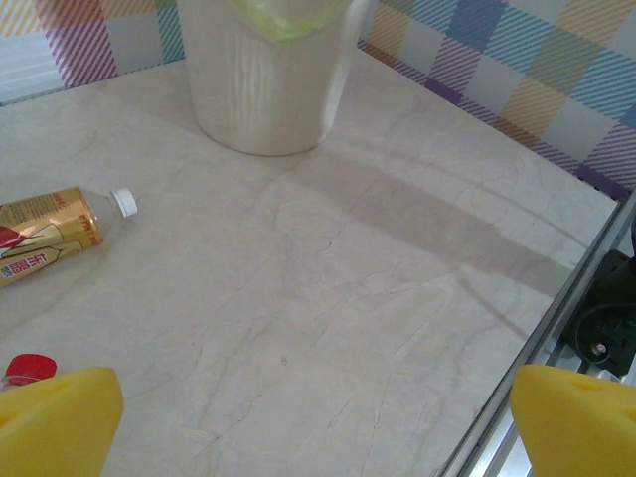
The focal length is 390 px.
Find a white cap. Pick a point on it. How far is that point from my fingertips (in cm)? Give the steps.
Where the fingertips would meet: pixel (315, 387), depth: about 9.3 cm
White cap: pixel (124, 198), depth: about 41.6 cm
Ahead = object depth - fingertip depth = 41.6 - 9.3 = 32.3 cm
Right of the fingertips: about -20.2 cm
Down from the fingertips: about -8.0 cm
Distance = sqrt(ahead^2 + right^2 + down^2) = sqrt(32.3^2 + (-20.2)^2 + (-8.0)^2) = 38.9 cm
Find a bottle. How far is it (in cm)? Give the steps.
Location: (50, 228)
Edges: (45, 193), (72, 254)
Size in pixels = sqrt((72 - 45)^2 + (254 - 193)^2) = 67 px
Physical size: about 6.4 cm
Depth = focal length * physical size / size in pixels = 390 * 6.4 / 67 = 37.3 cm
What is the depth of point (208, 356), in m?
0.368
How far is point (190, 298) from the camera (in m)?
0.403
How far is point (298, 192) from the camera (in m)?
0.527
